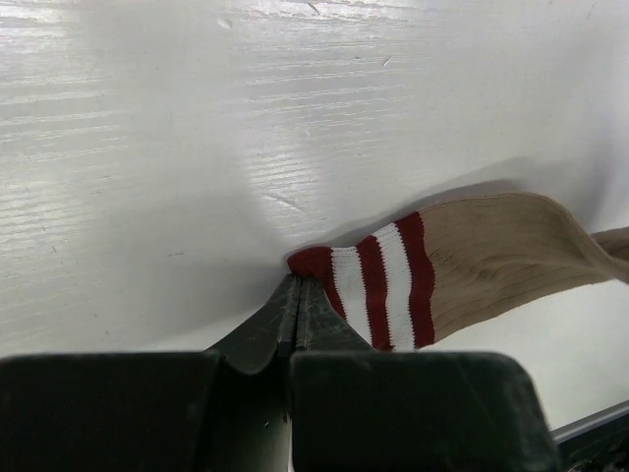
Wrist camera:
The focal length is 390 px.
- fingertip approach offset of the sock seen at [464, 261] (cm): 1.7
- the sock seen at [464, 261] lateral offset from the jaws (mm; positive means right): 70
